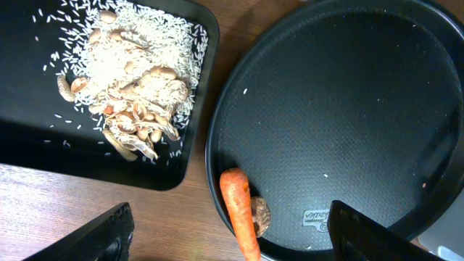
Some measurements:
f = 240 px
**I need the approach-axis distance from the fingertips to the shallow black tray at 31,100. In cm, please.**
approximately 16.2 centimeters

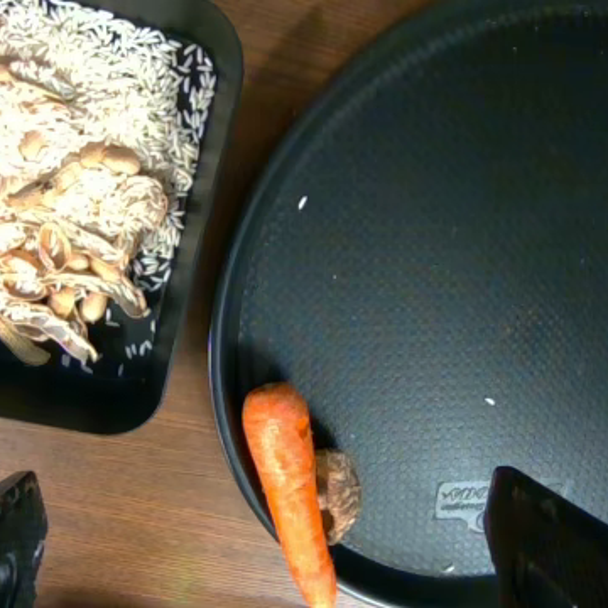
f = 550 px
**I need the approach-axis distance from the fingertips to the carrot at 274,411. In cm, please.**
approximately 14.3 centimeters

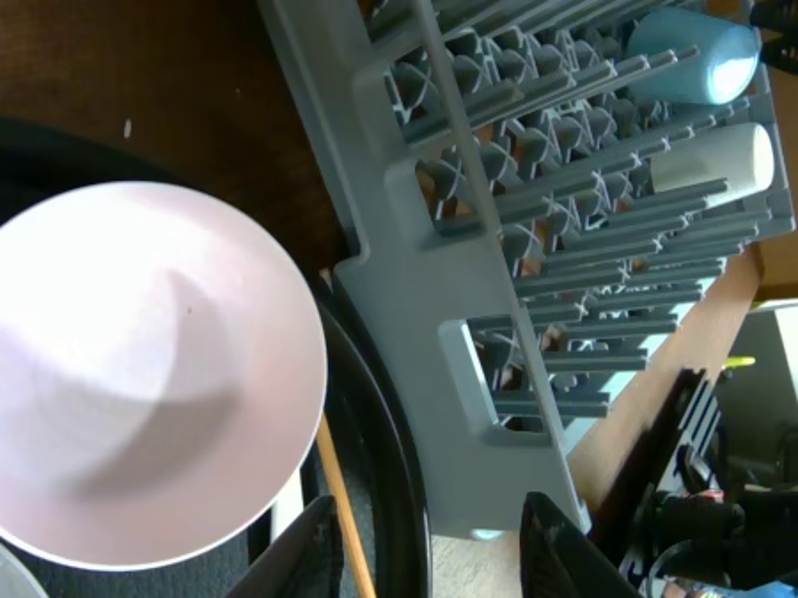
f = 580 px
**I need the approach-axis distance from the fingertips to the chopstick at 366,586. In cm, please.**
approximately 11.4 centimeters

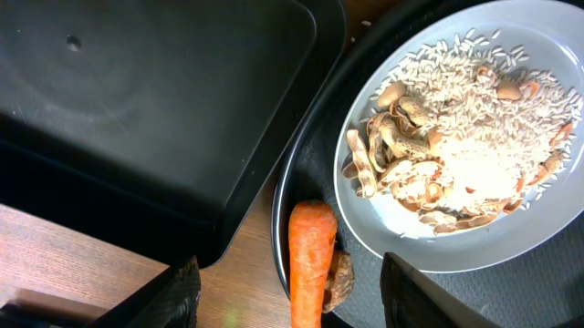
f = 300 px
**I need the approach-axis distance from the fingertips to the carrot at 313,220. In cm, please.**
approximately 8.8 centimeters

